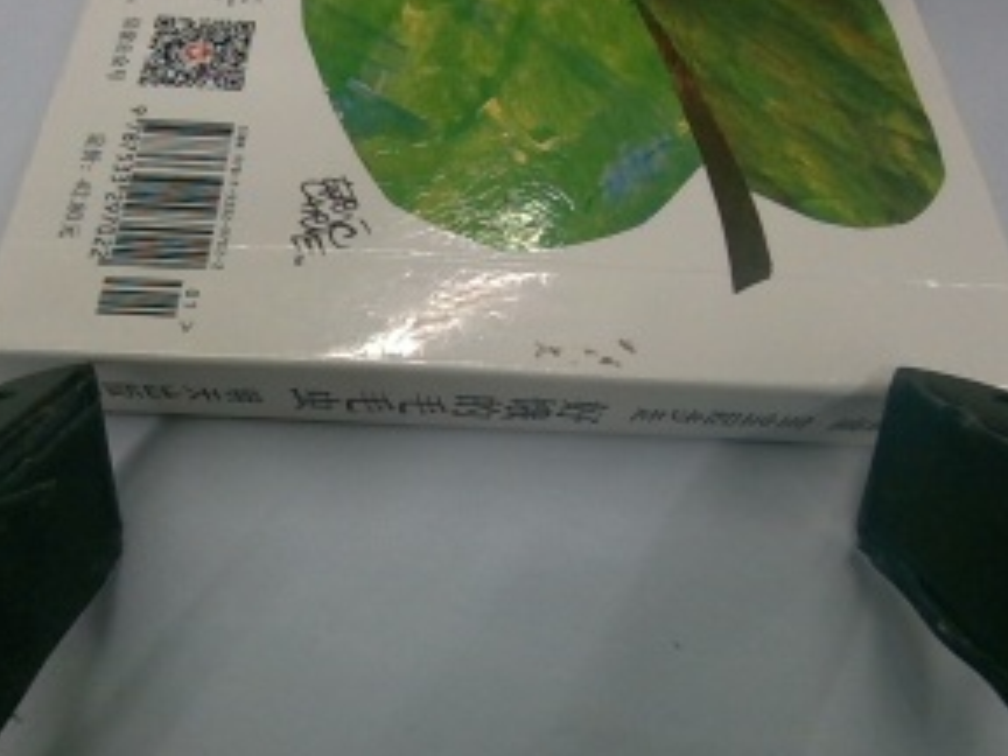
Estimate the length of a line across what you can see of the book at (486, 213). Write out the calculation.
Actual size ~ 11.6 cm
Opposite edges: (15, 213), (992, 213)
Size in pixels = 992 - 15 = 977 px
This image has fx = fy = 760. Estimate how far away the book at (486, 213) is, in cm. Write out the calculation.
Distance = focal length * actual size / size in pixels = 760 * 11.6 / 977 = 9.0 cm
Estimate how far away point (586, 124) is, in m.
0.094
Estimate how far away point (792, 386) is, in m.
0.082
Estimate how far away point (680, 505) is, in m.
0.100
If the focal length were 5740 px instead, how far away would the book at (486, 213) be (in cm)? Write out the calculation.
Distance = focal length * actual size / size in pixels = 5740 * 11.6 / 977 = 68.2 cm
